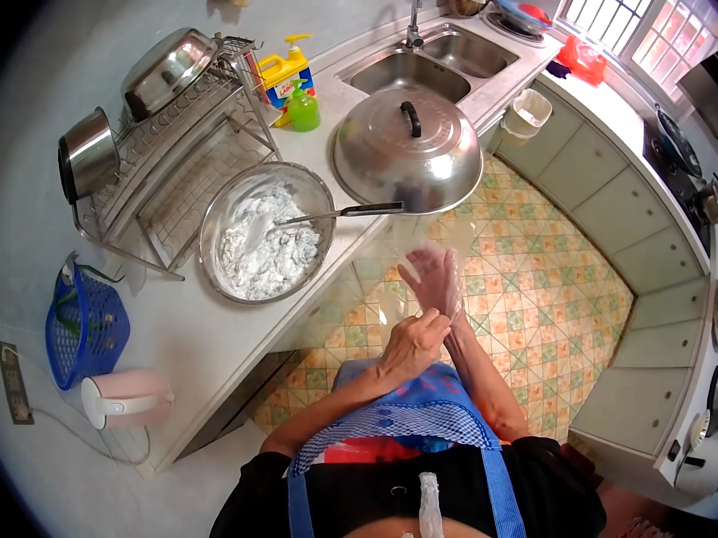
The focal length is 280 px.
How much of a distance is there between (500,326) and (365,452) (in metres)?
1.30

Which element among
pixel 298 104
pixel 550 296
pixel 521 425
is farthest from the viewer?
pixel 550 296

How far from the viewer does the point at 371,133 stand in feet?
1.87

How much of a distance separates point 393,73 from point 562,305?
1531mm

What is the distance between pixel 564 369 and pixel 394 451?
61.09 inches

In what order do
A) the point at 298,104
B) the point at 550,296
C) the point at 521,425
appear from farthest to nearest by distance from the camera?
1. the point at 550,296
2. the point at 298,104
3. the point at 521,425

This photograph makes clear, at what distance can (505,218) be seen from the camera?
145.2 centimetres

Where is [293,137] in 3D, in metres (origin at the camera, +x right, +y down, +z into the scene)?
(-0.192, -0.375, 0.710)

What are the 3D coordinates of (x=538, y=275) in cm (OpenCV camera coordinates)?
(104.6, 4.3, 137.3)

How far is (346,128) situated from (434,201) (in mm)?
298

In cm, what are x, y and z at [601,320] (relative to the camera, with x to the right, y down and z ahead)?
(153.4, 33.6, 122.4)

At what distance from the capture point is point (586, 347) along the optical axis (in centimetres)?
120.9

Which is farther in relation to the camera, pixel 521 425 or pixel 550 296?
pixel 550 296

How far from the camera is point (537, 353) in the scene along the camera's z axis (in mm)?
1267

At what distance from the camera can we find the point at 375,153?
0.58m

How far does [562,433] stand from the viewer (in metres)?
1.09

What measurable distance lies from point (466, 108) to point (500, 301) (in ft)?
3.39

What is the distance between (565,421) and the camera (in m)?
1.12

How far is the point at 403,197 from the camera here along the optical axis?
0.67 metres

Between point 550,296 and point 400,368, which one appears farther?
point 550,296

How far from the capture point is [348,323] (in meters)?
1.32

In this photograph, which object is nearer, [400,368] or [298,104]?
[400,368]

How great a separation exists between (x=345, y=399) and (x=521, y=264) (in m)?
1.41
